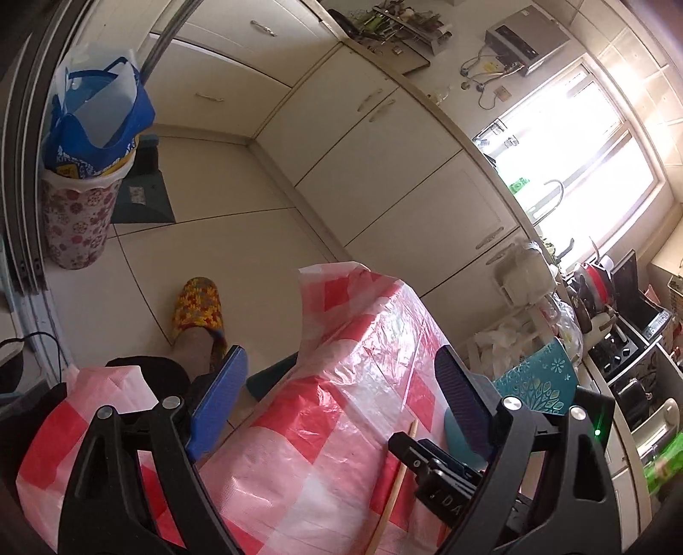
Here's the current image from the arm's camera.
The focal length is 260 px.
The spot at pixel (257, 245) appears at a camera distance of 86.9 cm.
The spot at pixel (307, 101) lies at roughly 100.7 cm from the camera.
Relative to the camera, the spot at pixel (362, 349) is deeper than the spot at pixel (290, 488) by 11.7 cm.
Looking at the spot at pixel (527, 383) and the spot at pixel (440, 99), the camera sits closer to the spot at pixel (527, 383).
